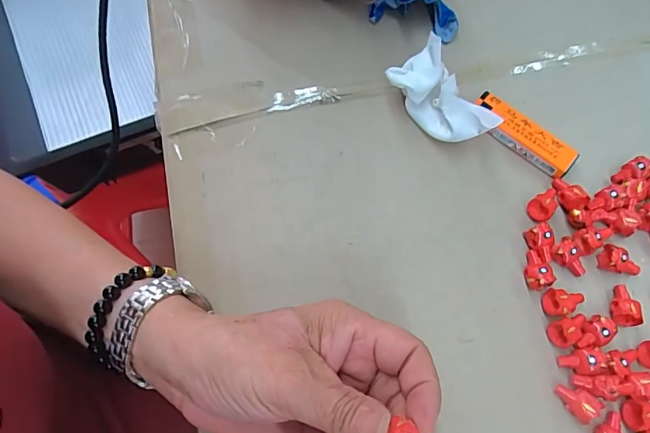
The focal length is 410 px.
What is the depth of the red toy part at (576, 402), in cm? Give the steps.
Opposite edges: (556, 386), (598, 417)
Physical span ≈ 3.1 cm
Span in the image = sqrt((598 - 556)^2 + (417 - 386)^2) = 52 px
Depth = focal length * physical span / span in the image = 410 * 3.1 / 52 = 24.4 cm
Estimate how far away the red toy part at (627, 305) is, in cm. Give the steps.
Opposite edges: (624, 284), (624, 327)
Physical span ≈ 2.8 cm
Span in the image = 327 - 284 = 43 px
Depth = focal length * physical span / span in the image = 410 * 2.8 / 43 = 26.7 cm
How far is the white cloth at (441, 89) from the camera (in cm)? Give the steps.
Opposite edges: (429, 34), (499, 126)
Physical span ≈ 7.9 cm
Span in the image = sqrt((499 - 429)^2 + (126 - 34)^2) = 116 px
Depth = focal length * physical span / span in the image = 410 * 7.9 / 116 = 27.9 cm
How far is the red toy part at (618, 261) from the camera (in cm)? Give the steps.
Opposite edges: (596, 257), (640, 269)
Physical span ≈ 3.0 cm
Span in the image = sqrt((640 - 596)^2 + (269 - 257)^2) = 46 px
Depth = focal length * physical span / span in the image = 410 * 3.0 / 46 = 26.7 cm
